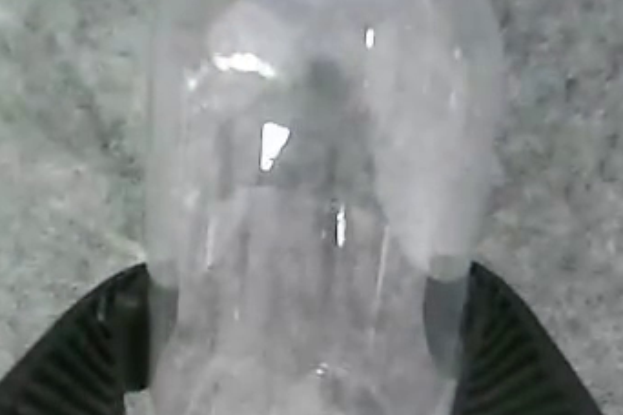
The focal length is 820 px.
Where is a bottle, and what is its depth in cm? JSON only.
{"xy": [326, 57], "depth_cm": 11.7}
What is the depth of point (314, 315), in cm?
13.1
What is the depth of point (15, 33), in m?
0.13
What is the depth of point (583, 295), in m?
0.14
